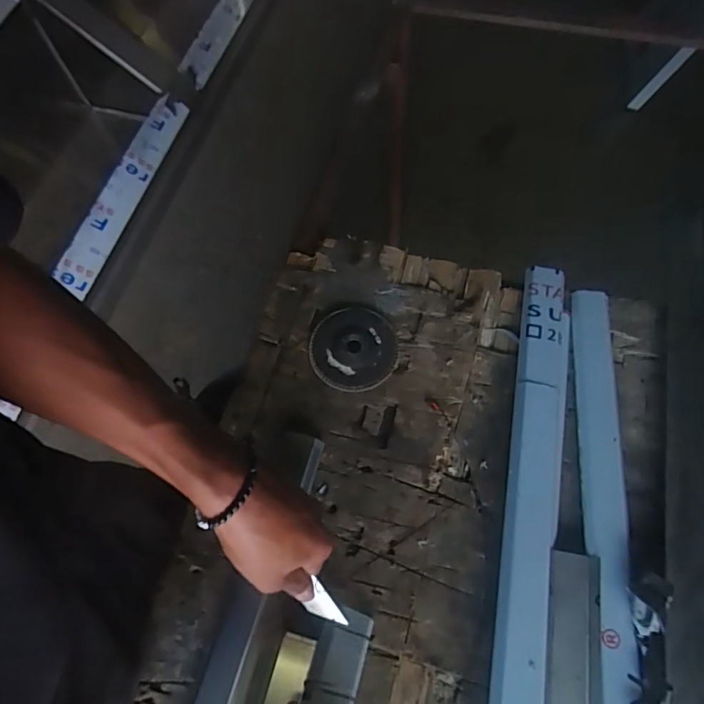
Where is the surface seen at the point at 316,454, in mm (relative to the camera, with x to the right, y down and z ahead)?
(-35, 101, 500)

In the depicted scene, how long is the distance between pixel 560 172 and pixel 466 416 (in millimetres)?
1724

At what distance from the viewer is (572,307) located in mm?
556

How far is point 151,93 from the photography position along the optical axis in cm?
179.4

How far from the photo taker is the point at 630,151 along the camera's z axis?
70.98 inches

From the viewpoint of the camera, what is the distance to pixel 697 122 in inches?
63.99

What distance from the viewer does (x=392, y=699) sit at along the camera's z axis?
419mm

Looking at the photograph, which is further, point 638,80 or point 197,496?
point 638,80

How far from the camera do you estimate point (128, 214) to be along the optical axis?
64.63 inches

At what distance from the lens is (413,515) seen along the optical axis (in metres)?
0.478

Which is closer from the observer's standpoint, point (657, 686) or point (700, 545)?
point (657, 686)

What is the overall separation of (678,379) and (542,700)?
1.057 ft

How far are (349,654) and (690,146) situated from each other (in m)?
1.927

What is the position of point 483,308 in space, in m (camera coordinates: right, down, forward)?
(0.145, -0.048, 0.561)

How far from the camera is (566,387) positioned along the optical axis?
520 mm

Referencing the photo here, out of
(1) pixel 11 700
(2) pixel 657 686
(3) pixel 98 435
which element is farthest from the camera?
(2) pixel 657 686

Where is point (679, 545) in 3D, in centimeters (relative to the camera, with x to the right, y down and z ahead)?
(28.6, 16.9, 44.4)

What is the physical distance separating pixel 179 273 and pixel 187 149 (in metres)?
0.474

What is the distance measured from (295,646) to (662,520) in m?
0.346

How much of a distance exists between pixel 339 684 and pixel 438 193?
1931mm

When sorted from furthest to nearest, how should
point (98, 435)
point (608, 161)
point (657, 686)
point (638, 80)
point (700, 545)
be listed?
1. point (608, 161)
2. point (638, 80)
3. point (700, 545)
4. point (657, 686)
5. point (98, 435)

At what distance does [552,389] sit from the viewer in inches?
19.67

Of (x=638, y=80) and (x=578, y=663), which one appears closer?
(x=578, y=663)
